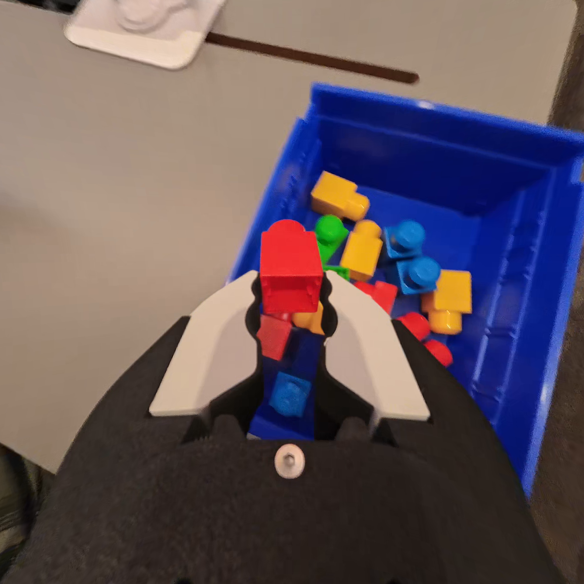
[request] I'm trying to tell which is farther from the camera, the spot at pixel column 298, row 196 or the one-stud red block at column 289, row 265.
[reply] The spot at pixel column 298, row 196
[request] Give me the range from the camera to the spot at pixel column 384, row 78. I need it in meters.
[reply] 0.316 m
[request] Give me the depth of the spot at pixel column 9, row 165. I need it in meters.
[reply] 0.351 m
[request] Looking at this photo, what's the depth of the spot at pixel column 510, row 222 in meters?
[reply] 0.220 m
[request] I need the actual distance from the one-stud red block at column 289, row 265 to the spot at pixel column 384, row 78, not the on-screen one. I need it in meters.
[reply] 0.346 m
[request] Estimate the distance that separates the spot at pixel column 510, row 222 and the spot at pixel column 9, row 165. I need it in meters.
[reply] 0.627 m
[request] Work out which of the spot at pixel column 371, row 178 and the spot at pixel column 188, row 327 is closer to the camera.
[reply] The spot at pixel column 188, row 327
